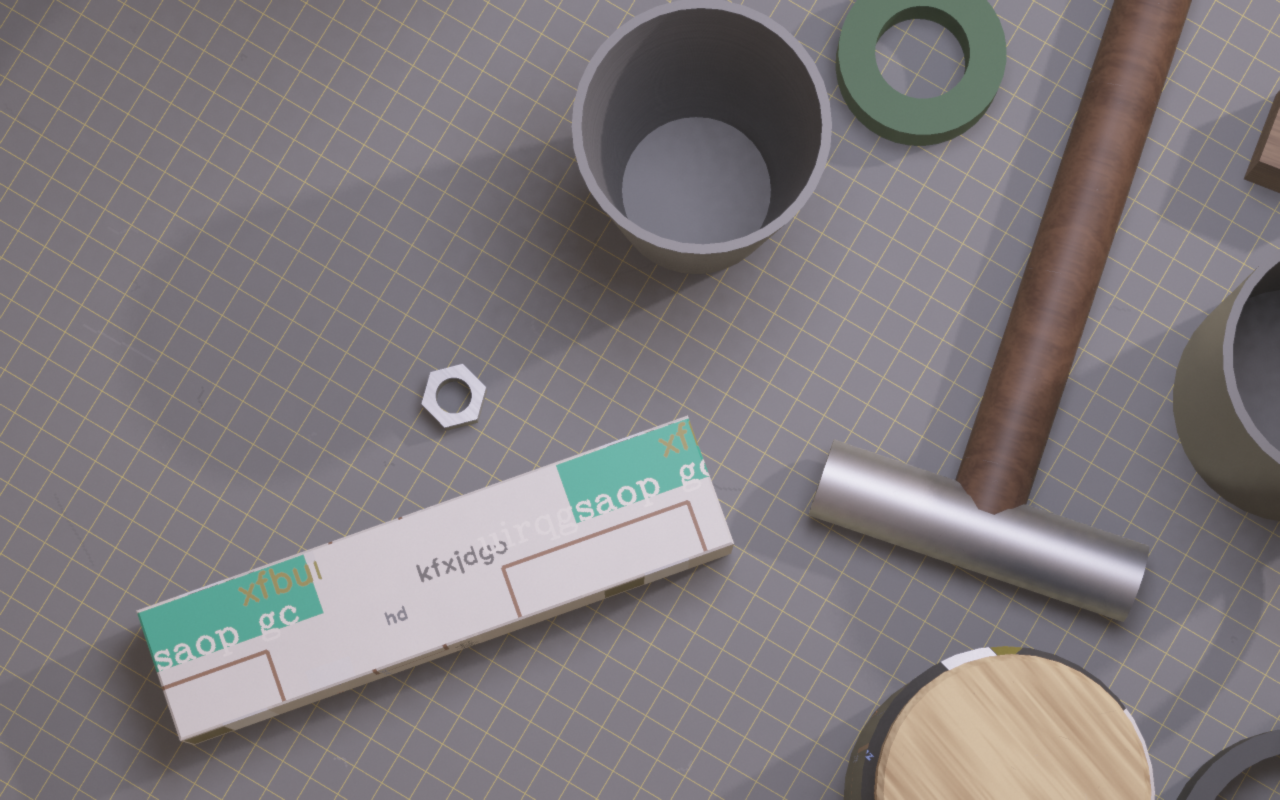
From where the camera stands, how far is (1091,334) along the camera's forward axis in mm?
1206

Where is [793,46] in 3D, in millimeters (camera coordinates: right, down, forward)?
(48, -110, 1107)

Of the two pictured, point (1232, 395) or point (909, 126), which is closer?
point (1232, 395)

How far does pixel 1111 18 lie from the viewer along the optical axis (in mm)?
1203

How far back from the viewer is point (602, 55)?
1.106m

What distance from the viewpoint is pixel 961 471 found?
1.182m

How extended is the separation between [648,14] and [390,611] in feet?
0.694

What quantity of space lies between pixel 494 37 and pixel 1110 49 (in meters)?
0.209

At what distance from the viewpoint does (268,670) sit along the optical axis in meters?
1.153

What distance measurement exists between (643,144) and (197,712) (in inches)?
9.60

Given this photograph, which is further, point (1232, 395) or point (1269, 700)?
point (1269, 700)

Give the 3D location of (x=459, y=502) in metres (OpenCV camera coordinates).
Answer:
(-0.059, 0.033, 1.160)

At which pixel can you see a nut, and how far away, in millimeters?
(446,378), 1193 millimeters

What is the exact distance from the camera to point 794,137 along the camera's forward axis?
1154mm

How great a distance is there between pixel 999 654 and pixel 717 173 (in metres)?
0.212

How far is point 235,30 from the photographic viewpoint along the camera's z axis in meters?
1.219

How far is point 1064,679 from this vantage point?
1.071 m
